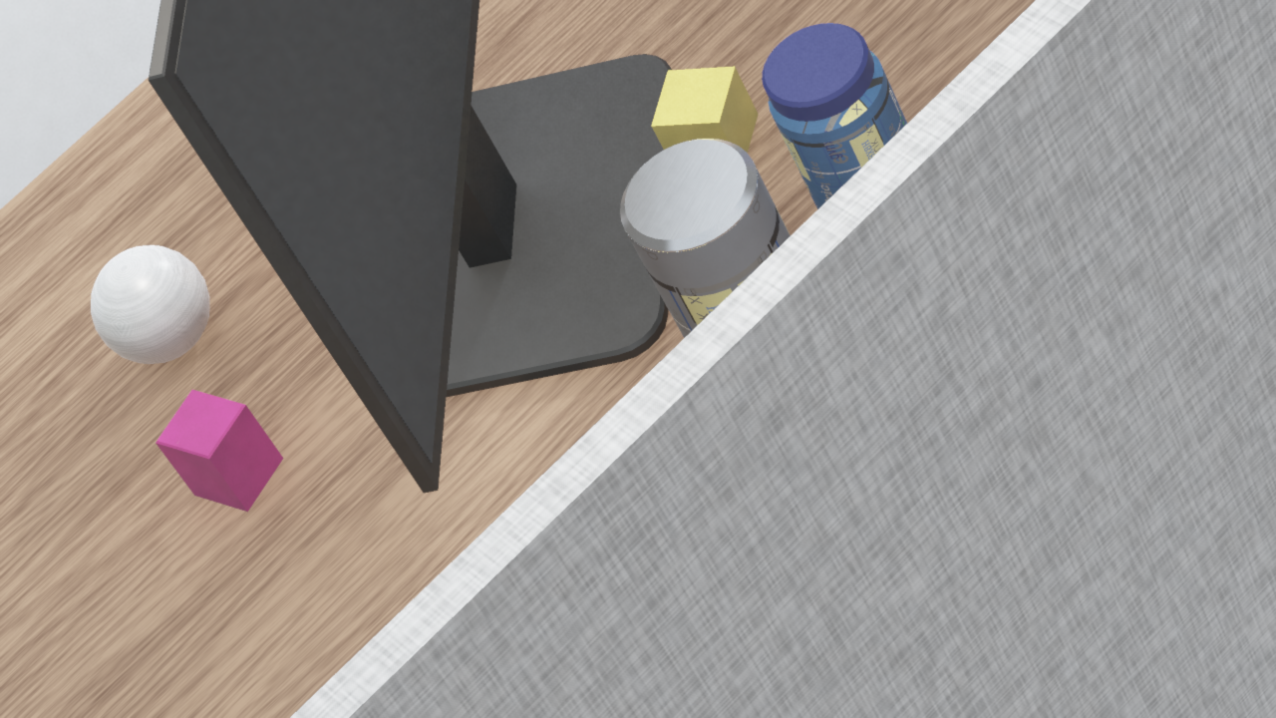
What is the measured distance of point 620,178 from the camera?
2.05m

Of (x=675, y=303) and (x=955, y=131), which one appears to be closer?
(x=955, y=131)

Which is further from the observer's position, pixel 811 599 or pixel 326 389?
pixel 326 389

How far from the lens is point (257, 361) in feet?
6.81

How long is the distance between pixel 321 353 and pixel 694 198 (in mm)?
286

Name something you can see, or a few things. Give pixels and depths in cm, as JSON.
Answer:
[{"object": "monitor", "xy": [416, 176], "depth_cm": 189.0}, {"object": "block", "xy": [219, 450], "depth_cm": 197.7}]

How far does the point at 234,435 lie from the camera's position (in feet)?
6.51

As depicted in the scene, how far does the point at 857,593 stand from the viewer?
1.53 meters

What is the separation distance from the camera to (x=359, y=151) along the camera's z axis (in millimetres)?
1818

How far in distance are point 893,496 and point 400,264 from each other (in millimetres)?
410

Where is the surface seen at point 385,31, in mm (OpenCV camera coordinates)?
(-129, -167, 1888)

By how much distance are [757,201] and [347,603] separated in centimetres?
30.5

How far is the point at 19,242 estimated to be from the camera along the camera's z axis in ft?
7.25

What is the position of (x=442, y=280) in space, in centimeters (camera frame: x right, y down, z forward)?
(-10.0, -4.0, 189.7)

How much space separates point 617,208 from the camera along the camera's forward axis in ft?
6.68

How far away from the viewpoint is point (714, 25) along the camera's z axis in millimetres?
2115

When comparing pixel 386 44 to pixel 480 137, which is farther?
pixel 480 137

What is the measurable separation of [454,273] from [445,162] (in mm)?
62
